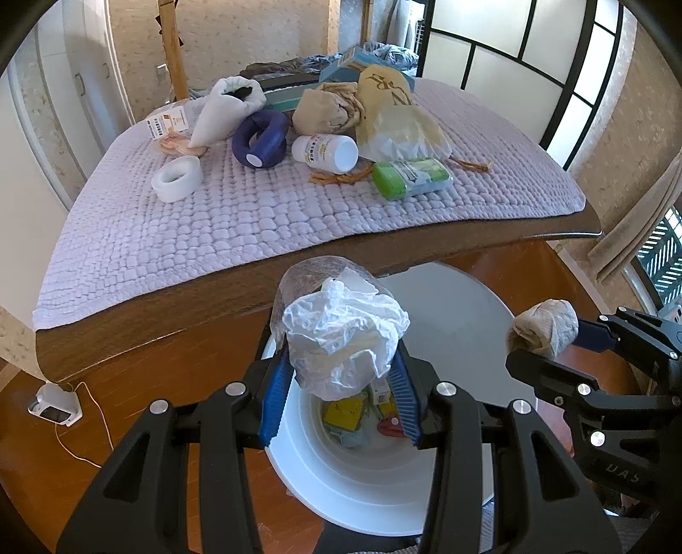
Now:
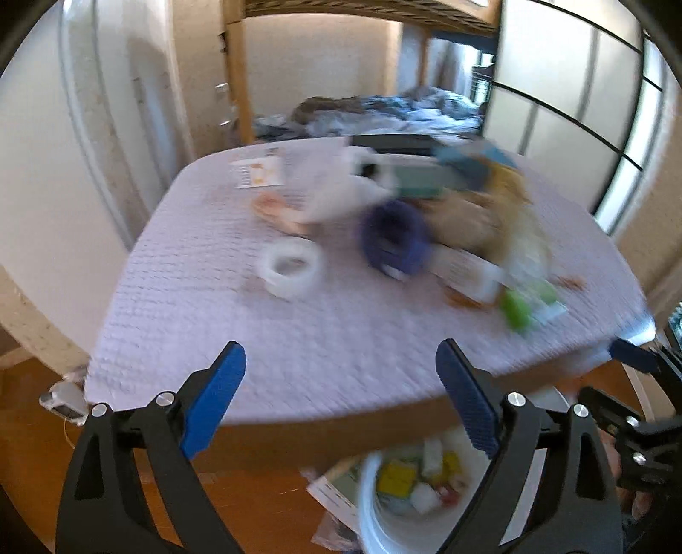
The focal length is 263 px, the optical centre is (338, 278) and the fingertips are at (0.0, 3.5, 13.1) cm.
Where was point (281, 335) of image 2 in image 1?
[162, 227]
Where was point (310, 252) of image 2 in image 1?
[191, 162]
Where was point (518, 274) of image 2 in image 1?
[390, 150]
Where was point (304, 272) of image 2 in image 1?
[183, 176]
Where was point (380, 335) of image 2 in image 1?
[238, 211]
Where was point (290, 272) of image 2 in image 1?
[177, 183]
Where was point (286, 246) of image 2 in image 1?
[174, 163]
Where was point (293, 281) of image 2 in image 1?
[172, 184]
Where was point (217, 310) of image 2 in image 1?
[123, 225]
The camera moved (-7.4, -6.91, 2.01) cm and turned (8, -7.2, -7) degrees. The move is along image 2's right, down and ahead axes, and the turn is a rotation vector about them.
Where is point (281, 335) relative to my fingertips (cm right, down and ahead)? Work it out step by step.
Match in image 1: (162, 227)
Lens distortion: too large to triangulate
Depth ≈ 17.4 cm
Right of the camera ≈ -3.9 cm
Down from the camera ≈ 3.9 cm
Offset = (right, down, depth) - fingertips = (-3.9, 3.9, 17.4) - (0.0, 3.5, 13.1) = (-3.9, 0.4, 4.3) cm
Would the fingertips close on that exact spot? no
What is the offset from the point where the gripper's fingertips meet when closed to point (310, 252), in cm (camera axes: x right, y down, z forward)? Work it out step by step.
Match in image 1: (191, 162)
Lens distortion: too large to triangulate
Depth ≈ 20.4 cm
Right of the camera = (x - centre x) × depth / focal length = (310 - 338) × 20.4 / 263 = -2.2 cm
Down from the camera = (y - centre y) × depth / focal length = (252 - 278) × 20.4 / 263 = -2.0 cm
Offset = (right, down, depth) - fingertips = (-2.2, -2.0, 20.4) - (0.0, 3.5, 13.1) = (-2.2, -5.5, 7.3) cm
Would the fingertips close on that exact spot? no
